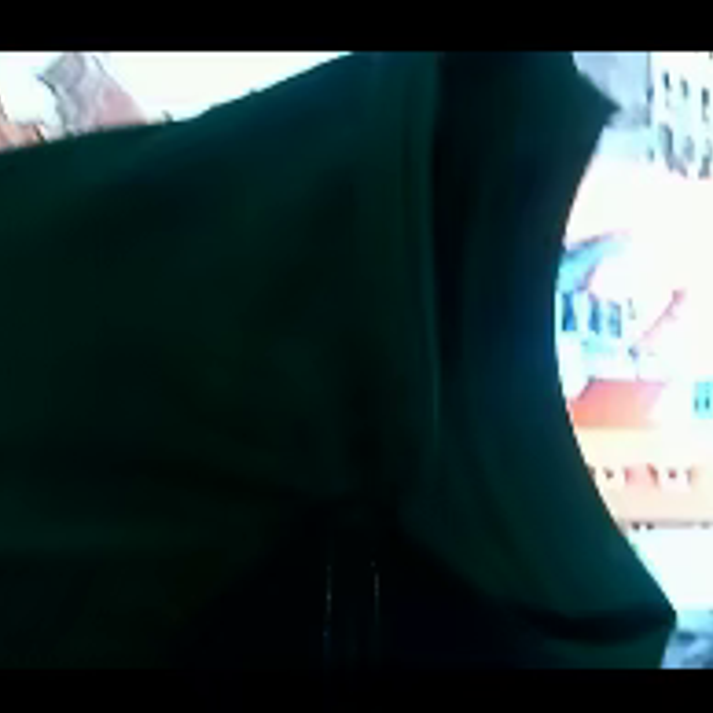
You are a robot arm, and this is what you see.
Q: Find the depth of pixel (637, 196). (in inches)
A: 9.6 in.
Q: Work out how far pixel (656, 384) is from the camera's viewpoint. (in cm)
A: 25.0 cm.
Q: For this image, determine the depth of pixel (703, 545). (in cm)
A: 25.6 cm.
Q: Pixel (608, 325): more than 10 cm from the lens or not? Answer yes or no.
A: Yes.
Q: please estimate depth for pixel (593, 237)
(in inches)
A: 9.7 in.
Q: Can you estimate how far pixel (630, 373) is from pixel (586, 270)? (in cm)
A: 3.2 cm.
